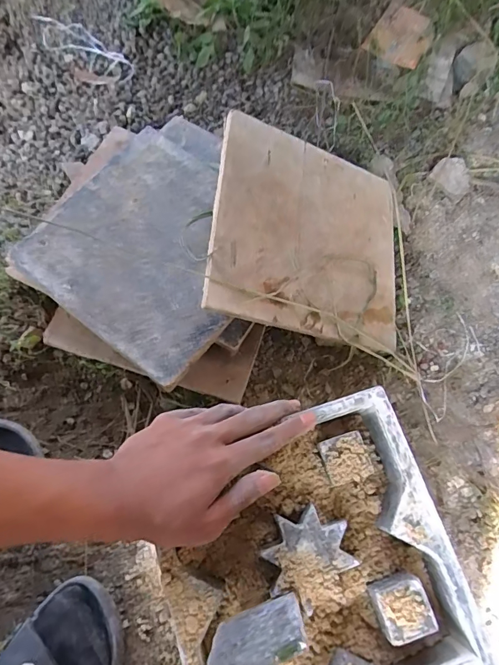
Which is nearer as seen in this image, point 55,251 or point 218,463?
point 218,463

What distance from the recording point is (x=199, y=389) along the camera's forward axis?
0.505 m

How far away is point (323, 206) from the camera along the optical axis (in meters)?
0.529

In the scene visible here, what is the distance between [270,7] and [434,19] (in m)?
0.249

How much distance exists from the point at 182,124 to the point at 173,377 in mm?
356

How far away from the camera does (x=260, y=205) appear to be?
488mm

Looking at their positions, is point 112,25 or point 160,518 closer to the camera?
point 160,518

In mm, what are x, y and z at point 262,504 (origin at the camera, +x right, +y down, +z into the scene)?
(12, 155, 388)

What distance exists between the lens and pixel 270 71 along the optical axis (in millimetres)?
675

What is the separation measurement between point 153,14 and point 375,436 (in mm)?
700

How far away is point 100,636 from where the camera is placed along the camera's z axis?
423 millimetres

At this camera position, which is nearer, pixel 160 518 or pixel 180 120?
pixel 160 518

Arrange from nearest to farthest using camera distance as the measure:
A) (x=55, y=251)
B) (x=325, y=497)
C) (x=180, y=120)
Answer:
1. (x=325, y=497)
2. (x=55, y=251)
3. (x=180, y=120)

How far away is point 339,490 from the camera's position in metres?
0.387

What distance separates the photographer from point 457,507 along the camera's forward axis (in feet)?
1.573

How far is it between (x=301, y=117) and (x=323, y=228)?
0.799 ft

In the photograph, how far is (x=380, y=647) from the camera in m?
0.357

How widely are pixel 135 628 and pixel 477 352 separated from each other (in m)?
0.506

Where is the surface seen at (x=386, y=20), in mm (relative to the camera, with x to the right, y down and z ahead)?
(213, -484, 669)

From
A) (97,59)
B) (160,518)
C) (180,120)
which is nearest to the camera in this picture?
(160,518)

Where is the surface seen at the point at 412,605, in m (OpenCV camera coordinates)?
(0.126, 0.212, 0.335)

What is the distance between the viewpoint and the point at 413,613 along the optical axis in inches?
13.12

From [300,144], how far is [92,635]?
58.5 cm
